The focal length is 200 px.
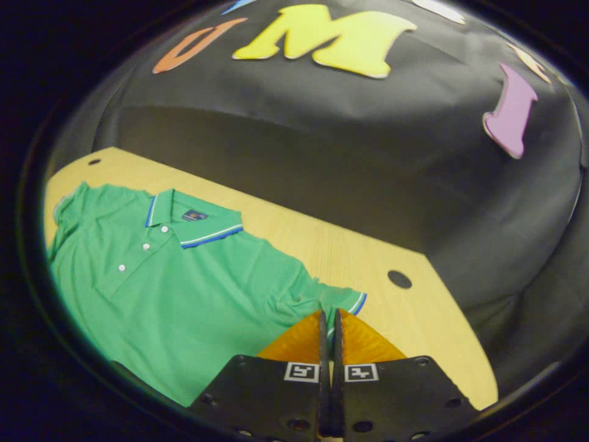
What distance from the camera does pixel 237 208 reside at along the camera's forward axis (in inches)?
14.79

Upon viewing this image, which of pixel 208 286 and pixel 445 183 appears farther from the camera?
pixel 445 183

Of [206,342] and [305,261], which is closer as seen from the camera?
[206,342]

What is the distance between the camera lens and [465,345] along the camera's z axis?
161mm

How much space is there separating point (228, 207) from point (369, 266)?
29.3cm

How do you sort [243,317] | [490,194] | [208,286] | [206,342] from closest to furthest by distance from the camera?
1. [206,342]
2. [243,317]
3. [208,286]
4. [490,194]

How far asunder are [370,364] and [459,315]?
34.5 centimetres

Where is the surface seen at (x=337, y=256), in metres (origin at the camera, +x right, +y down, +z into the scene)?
(0.071, 0.069, 0.322)

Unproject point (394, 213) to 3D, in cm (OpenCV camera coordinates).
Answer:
(20.3, -1.8, 36.5)

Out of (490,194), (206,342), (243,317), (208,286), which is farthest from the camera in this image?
(490,194)

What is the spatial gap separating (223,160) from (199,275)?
0.288 metres

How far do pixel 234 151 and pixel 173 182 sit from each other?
17.1 cm

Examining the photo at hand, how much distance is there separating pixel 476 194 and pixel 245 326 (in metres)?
0.479

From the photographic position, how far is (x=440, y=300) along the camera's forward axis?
0.861 feet

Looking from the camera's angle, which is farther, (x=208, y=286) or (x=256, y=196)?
(x=256, y=196)

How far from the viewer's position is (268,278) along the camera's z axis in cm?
23.7

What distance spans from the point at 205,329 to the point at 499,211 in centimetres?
58.4

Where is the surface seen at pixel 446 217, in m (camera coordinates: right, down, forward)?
(0.324, -0.011, 0.329)

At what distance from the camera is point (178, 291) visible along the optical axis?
178 millimetres

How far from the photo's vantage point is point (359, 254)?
1.132 feet

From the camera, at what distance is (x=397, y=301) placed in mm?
251

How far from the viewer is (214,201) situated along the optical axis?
0.376m

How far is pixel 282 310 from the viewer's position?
0.189 metres
